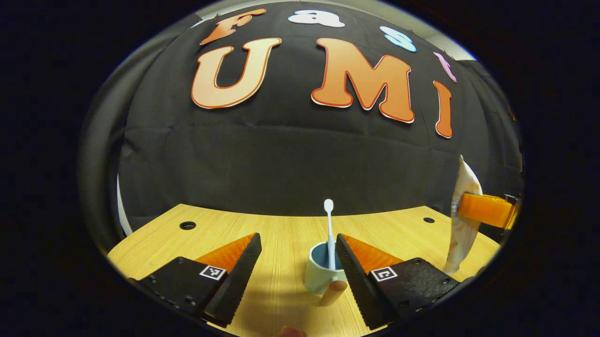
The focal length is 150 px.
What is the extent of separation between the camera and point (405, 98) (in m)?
0.388

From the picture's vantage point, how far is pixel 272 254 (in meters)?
0.314

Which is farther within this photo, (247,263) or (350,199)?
(350,199)

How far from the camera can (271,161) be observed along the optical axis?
451 mm

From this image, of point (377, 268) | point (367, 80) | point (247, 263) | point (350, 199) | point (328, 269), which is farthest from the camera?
point (350, 199)

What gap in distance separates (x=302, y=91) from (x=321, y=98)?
0.064 meters

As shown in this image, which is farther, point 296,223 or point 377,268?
point 296,223

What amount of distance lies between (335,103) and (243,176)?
15.24 inches

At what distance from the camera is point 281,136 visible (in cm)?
42.9

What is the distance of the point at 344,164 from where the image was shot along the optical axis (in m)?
0.465

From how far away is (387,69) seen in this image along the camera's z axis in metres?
0.352

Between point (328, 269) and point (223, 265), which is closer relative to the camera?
point (223, 265)

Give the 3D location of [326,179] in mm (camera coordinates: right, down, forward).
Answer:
(86, 30, 479)

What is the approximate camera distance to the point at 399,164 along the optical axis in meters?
0.478

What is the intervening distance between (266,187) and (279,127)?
0.734 feet

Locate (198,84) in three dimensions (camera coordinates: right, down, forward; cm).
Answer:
(-35.4, -33.9, 34.6)

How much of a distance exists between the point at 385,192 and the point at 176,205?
2.885ft

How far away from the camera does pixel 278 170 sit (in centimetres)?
46.1

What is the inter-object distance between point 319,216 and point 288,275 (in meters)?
0.305

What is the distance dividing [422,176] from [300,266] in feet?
1.981

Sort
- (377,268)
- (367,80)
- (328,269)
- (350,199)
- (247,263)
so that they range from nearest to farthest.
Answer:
(377,268) → (247,263) → (328,269) → (367,80) → (350,199)

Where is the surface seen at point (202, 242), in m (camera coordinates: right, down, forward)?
(-0.269, 0.225, 0.303)

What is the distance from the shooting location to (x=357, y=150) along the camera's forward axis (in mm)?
453
